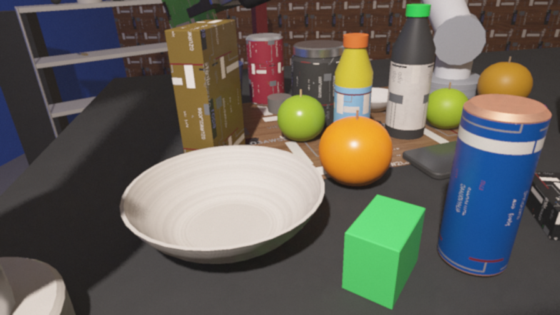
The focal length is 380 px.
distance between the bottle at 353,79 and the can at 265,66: 24.0 cm.
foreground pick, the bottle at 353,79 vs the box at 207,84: The box.
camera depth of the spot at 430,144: 52.3 cm.
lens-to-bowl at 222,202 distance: 39.6 cm.
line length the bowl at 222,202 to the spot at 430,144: 30.4 cm.
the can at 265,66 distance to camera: 66.1 cm.
